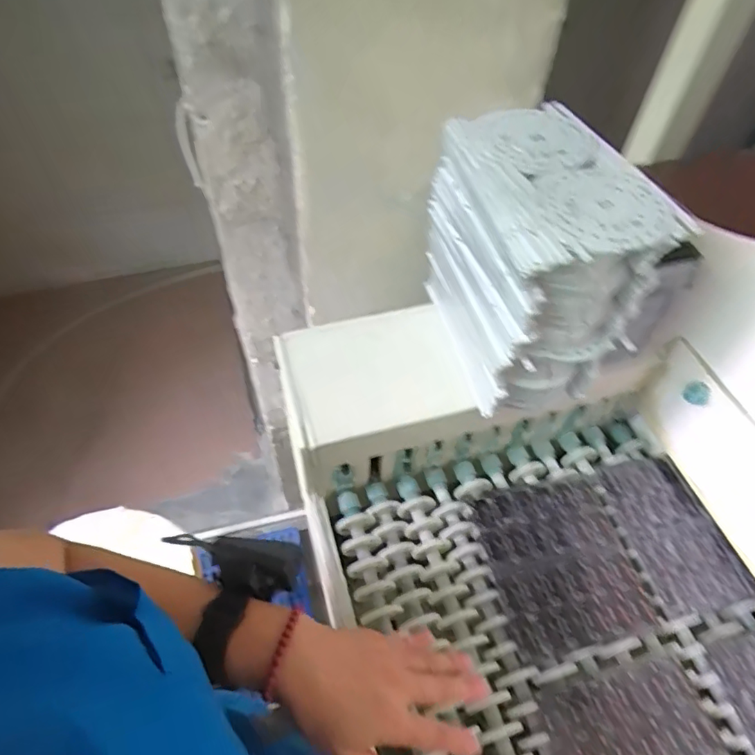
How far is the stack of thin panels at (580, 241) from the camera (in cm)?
51.2
